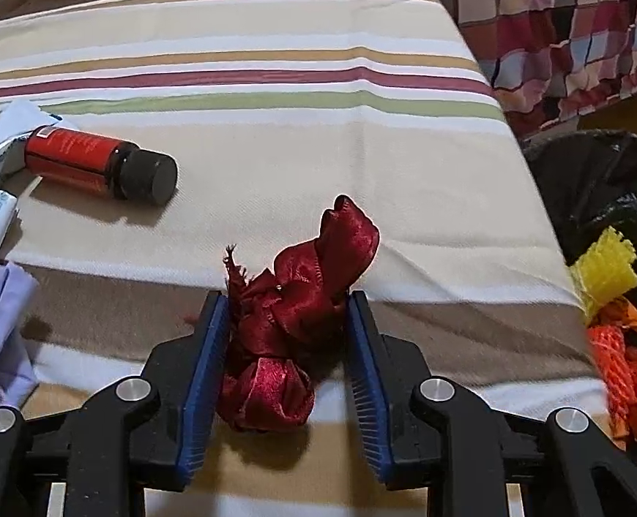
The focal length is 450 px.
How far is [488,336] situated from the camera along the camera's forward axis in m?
0.130

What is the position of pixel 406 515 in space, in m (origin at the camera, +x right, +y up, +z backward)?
(0.024, -0.069, -0.104)

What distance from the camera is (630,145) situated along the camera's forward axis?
277mm

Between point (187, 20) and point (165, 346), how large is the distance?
23.4 cm

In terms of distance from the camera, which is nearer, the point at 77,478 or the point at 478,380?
the point at 77,478

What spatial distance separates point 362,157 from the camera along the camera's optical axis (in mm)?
174

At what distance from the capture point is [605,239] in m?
0.293

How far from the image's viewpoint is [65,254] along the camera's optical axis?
153 millimetres

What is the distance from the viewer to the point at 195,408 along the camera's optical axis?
0.258ft

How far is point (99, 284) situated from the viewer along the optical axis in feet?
0.480

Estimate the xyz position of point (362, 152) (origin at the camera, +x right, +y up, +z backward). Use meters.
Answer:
(0.018, 0.042, -0.175)

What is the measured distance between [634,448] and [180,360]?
33.0cm

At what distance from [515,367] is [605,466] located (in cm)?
6.5

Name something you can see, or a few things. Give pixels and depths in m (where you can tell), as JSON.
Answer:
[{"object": "yellow net", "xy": [605, 266]}, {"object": "scrunched dark red ribbon", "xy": [294, 308], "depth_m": 0.113}, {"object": "red bottle", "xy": [97, 160], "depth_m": 0.152}]

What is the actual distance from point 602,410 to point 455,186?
0.098 m

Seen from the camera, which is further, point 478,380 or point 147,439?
point 478,380

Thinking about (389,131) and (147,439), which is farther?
(389,131)

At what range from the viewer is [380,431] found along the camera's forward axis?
0.077 metres
